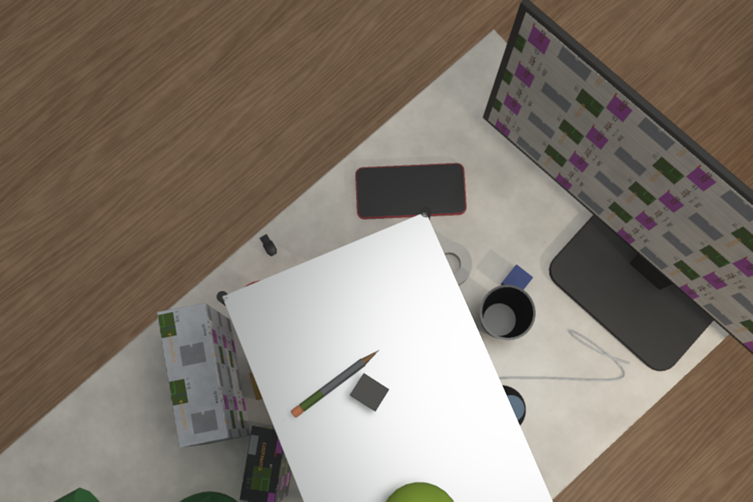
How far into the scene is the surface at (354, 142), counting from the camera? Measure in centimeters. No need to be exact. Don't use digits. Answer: two hundred twenty-nine centimetres
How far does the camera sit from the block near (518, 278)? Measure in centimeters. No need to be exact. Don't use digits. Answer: one hundred forty-one centimetres
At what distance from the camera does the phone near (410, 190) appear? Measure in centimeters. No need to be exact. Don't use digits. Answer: one hundred forty-four centimetres
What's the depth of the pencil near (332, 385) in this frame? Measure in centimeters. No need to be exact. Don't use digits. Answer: eighty-six centimetres
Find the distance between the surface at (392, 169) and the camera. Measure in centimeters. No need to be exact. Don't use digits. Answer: one hundred forty-five centimetres
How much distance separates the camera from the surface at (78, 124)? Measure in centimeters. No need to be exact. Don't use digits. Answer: two hundred thirty centimetres
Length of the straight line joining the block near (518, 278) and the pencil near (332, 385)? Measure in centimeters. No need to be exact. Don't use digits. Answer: sixty centimetres
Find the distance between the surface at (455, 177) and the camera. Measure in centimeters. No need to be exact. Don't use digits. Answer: one hundred forty-five centimetres
